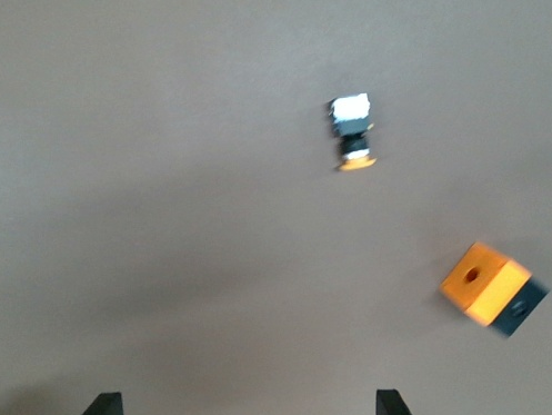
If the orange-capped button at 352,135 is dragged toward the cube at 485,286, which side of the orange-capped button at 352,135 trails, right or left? Left
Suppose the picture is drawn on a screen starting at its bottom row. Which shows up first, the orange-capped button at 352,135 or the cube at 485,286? The cube
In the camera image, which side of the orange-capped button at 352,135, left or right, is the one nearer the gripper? Left
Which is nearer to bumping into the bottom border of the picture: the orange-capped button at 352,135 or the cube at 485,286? The cube
